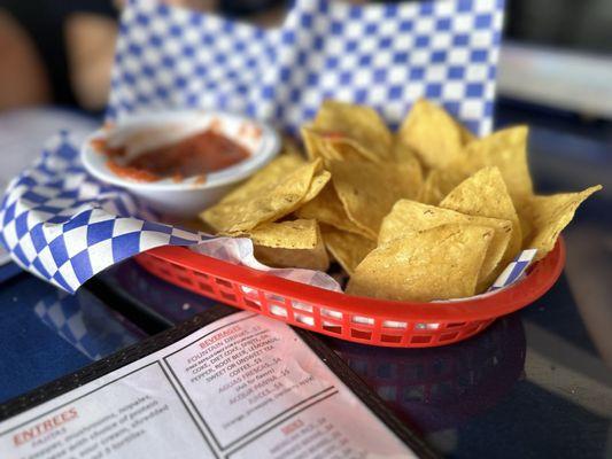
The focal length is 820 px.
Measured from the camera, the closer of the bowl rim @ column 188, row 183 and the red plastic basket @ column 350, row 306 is the red plastic basket.
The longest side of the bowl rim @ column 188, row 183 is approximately 116 millimetres.
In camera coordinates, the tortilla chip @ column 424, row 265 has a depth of 389 millimetres.
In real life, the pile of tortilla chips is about 200 millimetres long.
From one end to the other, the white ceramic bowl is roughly 122 millimetres.
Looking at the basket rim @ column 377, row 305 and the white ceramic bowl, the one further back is the white ceramic bowl.
